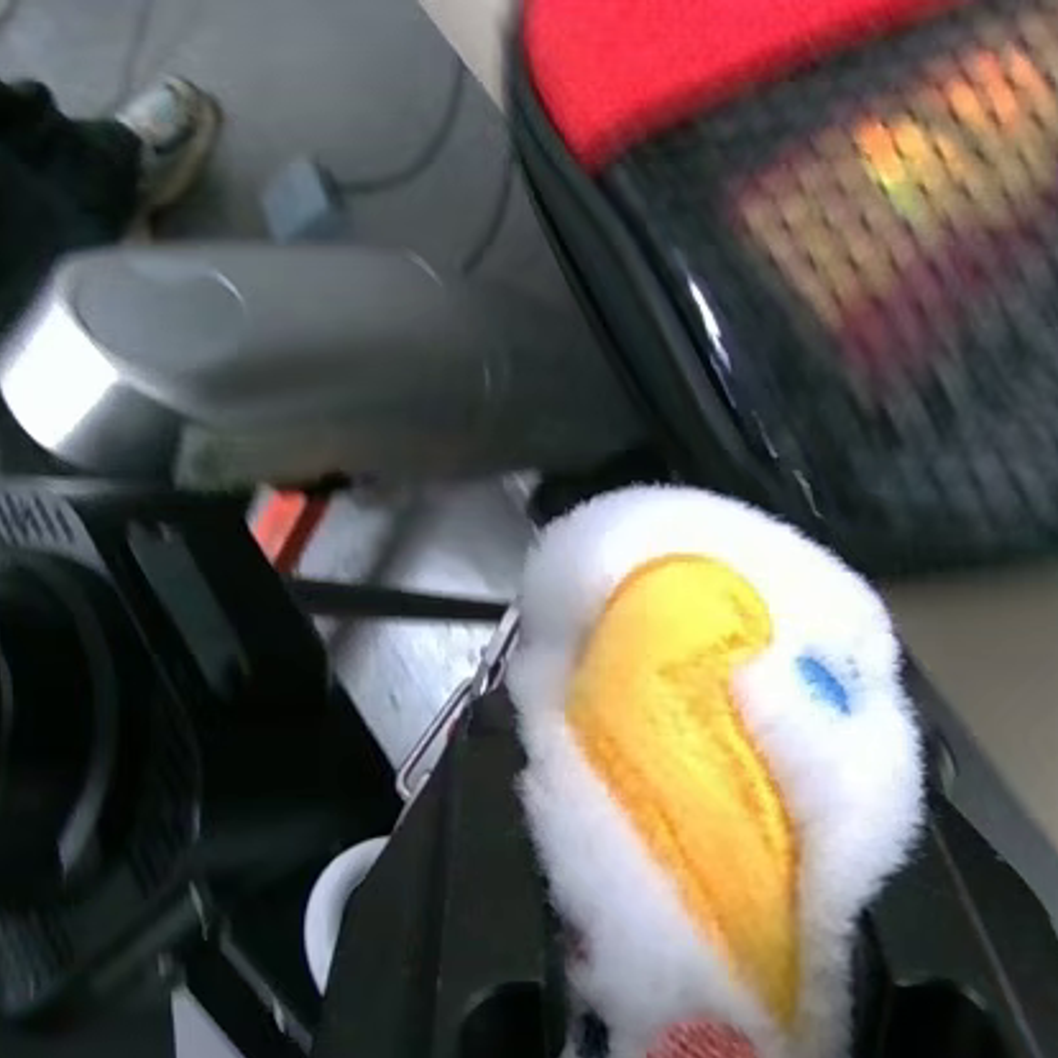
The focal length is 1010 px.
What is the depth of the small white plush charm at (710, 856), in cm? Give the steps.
Actual size ≈ 2.4 cm
Edges: (543, 864), (908, 848)
Apparent size = √((908 - 543)² + (864 - 848)²) = 365 px
Distance from the camera = focal length × actual size / apparent size = 1010 × 2.4 / 365 = 6.6 cm
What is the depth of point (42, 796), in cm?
17.8
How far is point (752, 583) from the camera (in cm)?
7.1
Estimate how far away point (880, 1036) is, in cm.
6.3
